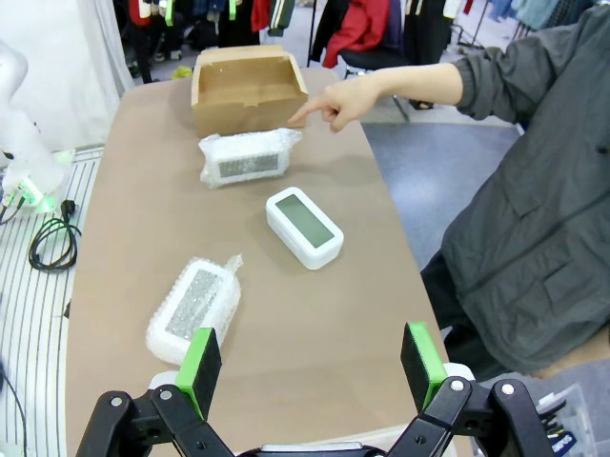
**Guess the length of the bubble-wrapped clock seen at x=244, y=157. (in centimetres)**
approximately 15.3 centimetres

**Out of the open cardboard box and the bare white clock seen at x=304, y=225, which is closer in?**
the bare white clock

